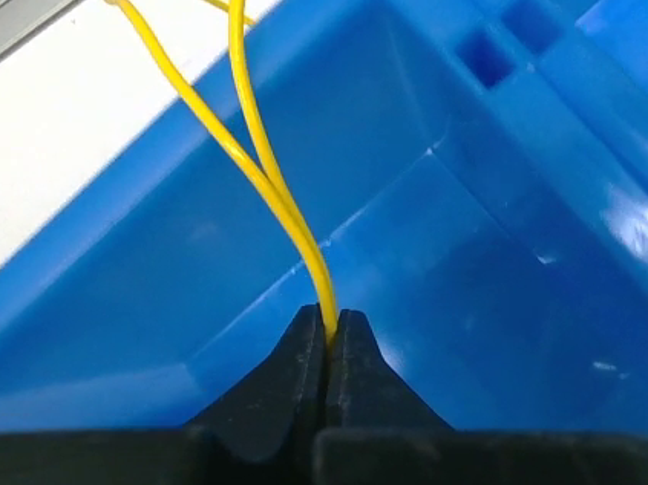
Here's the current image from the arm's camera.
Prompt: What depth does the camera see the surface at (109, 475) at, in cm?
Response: Estimated at 3.3 cm.

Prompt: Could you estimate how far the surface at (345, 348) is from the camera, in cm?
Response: Around 11.1 cm.

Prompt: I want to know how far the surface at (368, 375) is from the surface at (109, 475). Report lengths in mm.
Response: About 67 mm.

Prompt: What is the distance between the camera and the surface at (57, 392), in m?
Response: Estimated at 0.169 m.

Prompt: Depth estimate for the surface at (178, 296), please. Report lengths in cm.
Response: Around 17.3 cm.

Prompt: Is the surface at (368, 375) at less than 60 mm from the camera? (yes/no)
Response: no

